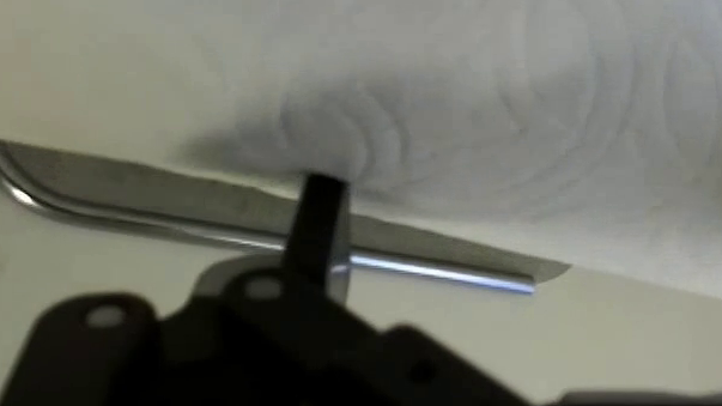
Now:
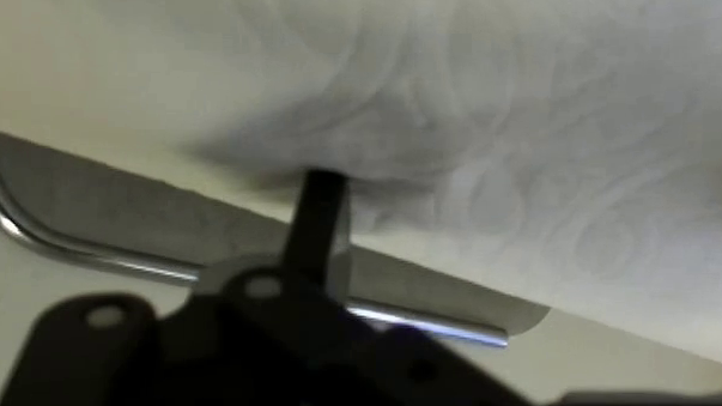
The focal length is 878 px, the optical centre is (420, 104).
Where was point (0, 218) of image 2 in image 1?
[9, 187]
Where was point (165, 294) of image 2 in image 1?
[178, 253]
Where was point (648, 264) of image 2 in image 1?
[647, 185]
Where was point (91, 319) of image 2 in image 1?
on the gripper
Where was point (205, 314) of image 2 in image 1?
on the gripper
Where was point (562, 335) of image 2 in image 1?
[597, 282]
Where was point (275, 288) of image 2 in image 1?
on the gripper
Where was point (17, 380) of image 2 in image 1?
on the gripper
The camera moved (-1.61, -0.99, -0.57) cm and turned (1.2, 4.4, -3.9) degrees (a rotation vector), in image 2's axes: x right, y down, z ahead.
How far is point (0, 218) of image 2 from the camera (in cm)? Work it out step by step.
Same point in image 1: (9, 187)
Lens distortion: small
Without the rotation = (9, 187) rotated by (-1.2, -4.4, 3.9) degrees = (-83, 178)
Parallax in x = -83 - 0 = -83 px
Pixels from centre = -83 - 420 = -503 px
Depth = (focal length * move right - pixels from centre * move ahead) / parallax = (878 * (-1.61) - (-503) * (-0.57)) / (-83) = (-1413.58 - 286.71) / (-83) = -1700.29 / (-83) = 20.5 cm
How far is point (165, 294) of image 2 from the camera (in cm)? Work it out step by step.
Same point in image 1: (178, 253)
Lens distortion: small
Without the rotation = (178, 253) rotated by (-1.2, -4.4, 3.9) degrees = (92, 256)
Parallax in x = 92 - 165 = -73 px
Pixels from centre = 92 - 420 = -328 px
Depth = (focal length * move right - pixels from centre * move ahead) / parallax = (878 * (-1.61) - (-328) * (-0.57)) / (-73) = (-1413.58 - 186.96) / (-73) = -1600.54 / (-73) = 21.9 cm
